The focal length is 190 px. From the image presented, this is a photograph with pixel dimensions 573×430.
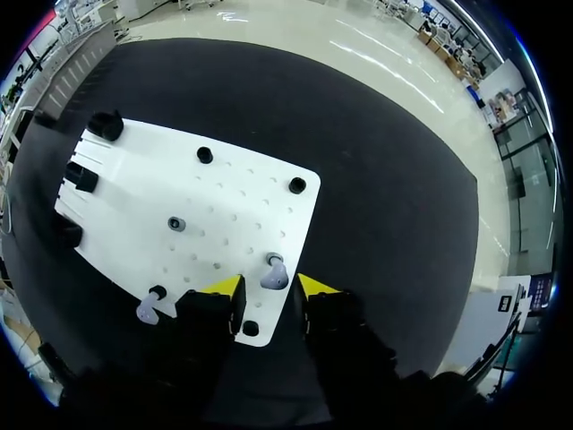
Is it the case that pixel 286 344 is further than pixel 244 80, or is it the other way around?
pixel 244 80

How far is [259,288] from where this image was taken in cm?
14.0

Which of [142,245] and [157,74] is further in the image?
[157,74]

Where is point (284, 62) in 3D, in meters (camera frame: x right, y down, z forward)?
(0.011, -0.193, 0.194)

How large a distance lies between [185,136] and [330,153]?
0.458ft

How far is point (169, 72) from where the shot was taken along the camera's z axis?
170 millimetres

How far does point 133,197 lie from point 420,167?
0.328 meters

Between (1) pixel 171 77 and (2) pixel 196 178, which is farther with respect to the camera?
(1) pixel 171 77

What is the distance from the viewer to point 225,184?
150 millimetres

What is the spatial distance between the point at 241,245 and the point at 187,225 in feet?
0.154

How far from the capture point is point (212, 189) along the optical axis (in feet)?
0.487

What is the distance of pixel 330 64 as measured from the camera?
0.208 metres

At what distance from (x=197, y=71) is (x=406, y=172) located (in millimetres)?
287

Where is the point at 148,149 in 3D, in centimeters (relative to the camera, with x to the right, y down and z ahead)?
(-12.3, -5.8, 14.6)

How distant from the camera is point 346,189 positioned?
6.67 inches

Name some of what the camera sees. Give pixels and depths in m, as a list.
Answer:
- lavender earbud [274, 273]: 0.113 m
- white board [224, 202]: 0.148 m

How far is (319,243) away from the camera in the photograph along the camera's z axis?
157 mm

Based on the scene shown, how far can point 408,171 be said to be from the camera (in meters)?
0.187
